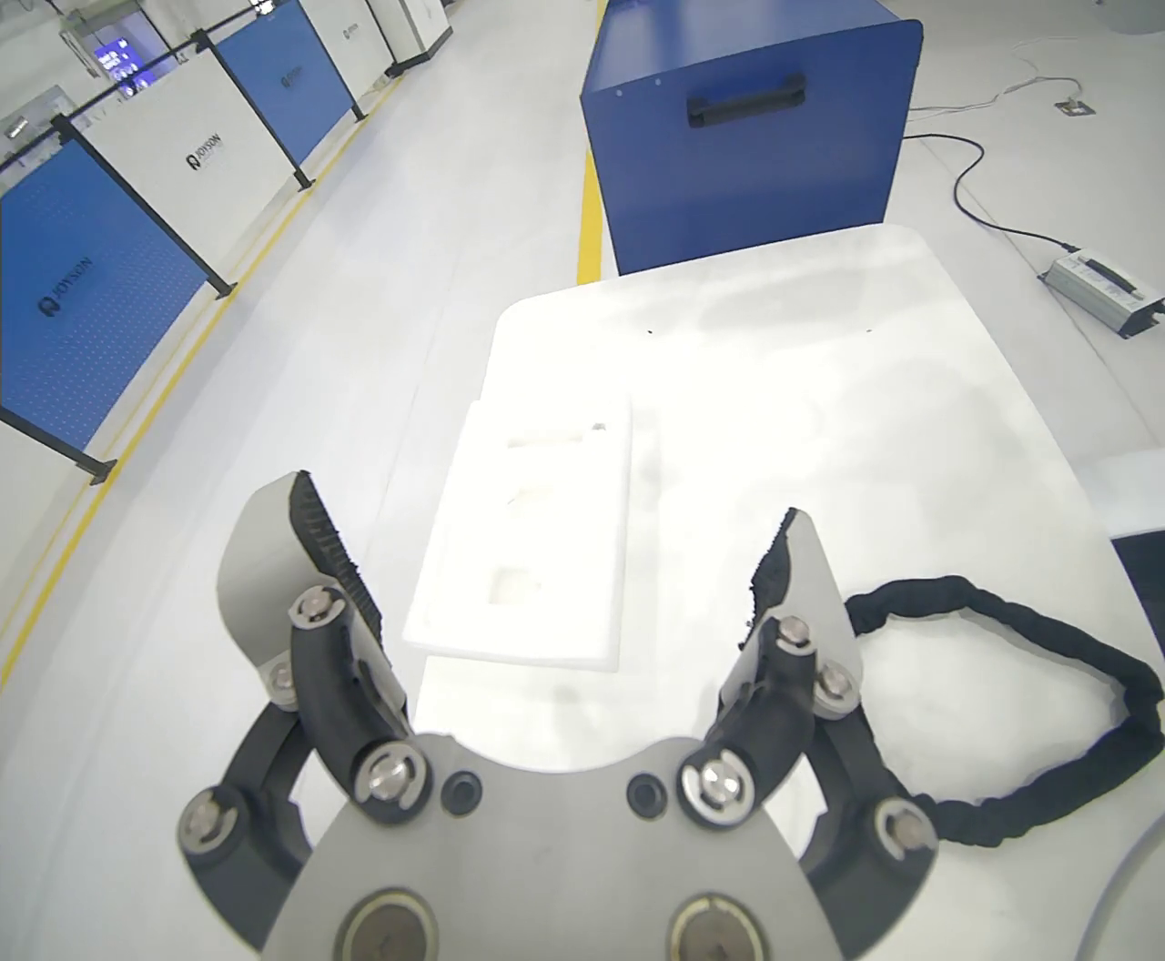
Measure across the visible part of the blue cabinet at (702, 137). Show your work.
Real size: about 41.1 cm
Edge pixels: (588, 137), (902, 137)
Size in the image = 902 - 588 = 314 px
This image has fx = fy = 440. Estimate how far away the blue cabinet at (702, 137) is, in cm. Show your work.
Distance from the camera = focal length * real size / size in the image = 440 * 41.1 / 314 = 57.6 cm
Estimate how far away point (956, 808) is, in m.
0.249
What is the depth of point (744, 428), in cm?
46.8
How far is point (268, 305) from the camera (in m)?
2.504
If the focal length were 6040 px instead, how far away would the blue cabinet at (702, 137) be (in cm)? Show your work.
Distance from the camera = focal length * real size / size in the image = 6040 * 41.1 / 314 = 790.6 cm
